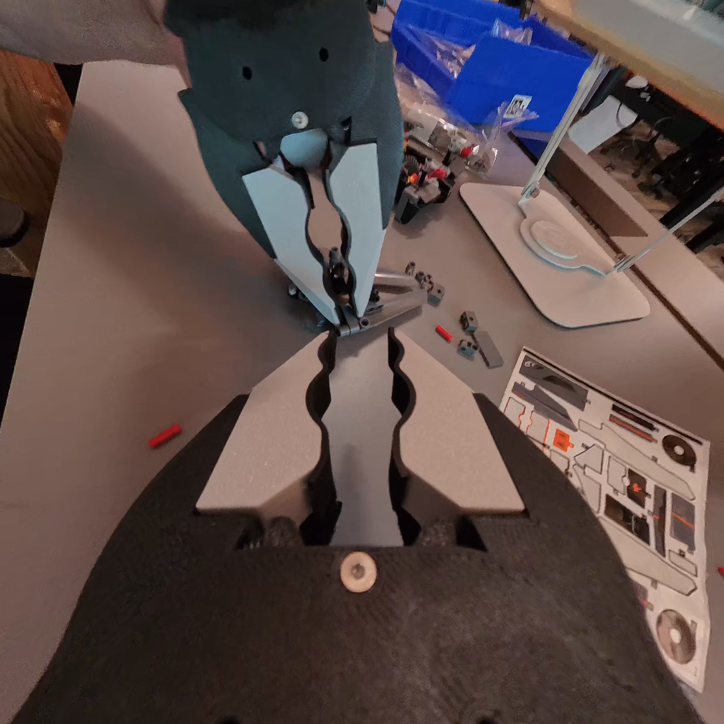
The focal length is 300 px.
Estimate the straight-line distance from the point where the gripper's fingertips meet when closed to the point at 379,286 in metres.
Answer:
0.115

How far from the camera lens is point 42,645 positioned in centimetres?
11.6

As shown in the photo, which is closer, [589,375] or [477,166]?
[589,375]

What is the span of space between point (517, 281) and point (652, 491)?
20.5 centimetres

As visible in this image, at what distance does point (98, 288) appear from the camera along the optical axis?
0.196m

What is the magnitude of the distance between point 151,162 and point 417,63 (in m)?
0.453

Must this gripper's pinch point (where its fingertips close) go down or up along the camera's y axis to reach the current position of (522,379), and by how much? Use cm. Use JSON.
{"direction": "down", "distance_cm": 2.9}

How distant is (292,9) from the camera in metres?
0.109

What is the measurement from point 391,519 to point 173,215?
0.276m

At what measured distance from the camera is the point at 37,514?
13.5cm

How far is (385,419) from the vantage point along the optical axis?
0.200 m

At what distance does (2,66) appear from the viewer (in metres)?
0.417

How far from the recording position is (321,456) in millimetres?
74

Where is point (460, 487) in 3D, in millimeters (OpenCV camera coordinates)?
(22, 28, 67)

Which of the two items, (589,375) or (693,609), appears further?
(589,375)

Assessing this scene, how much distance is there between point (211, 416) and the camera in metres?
0.174

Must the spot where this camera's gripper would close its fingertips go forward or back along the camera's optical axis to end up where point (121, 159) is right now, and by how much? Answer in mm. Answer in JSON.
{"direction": "forward", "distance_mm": 108}

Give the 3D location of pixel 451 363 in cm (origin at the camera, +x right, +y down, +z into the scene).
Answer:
(7.0, 0.1, 23.7)

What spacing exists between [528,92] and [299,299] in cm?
56.2

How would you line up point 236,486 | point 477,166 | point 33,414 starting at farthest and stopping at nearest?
1. point 477,166
2. point 33,414
3. point 236,486

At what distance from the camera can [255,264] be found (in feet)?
0.785

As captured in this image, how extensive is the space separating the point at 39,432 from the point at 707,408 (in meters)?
0.502

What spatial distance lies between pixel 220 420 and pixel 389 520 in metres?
0.125

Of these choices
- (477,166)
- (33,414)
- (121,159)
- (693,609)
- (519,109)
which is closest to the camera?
(33,414)

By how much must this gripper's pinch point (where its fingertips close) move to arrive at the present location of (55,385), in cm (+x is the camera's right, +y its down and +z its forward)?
(-16.4, 2.8, 1.0)

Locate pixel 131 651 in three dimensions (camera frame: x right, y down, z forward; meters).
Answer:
(-0.031, 0.039, 0.041)

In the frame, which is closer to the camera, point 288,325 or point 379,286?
point 288,325
